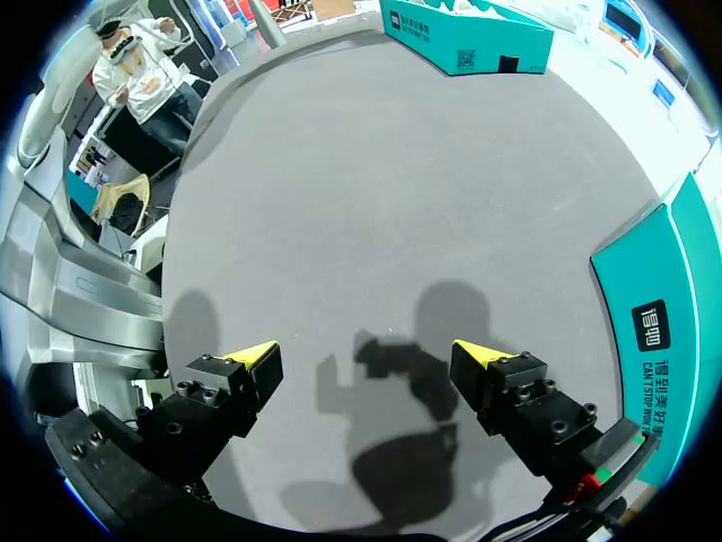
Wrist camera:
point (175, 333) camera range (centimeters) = 27
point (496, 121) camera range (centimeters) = 29
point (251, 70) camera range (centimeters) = 54
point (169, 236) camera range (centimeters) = 34
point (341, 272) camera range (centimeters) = 25
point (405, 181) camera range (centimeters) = 28
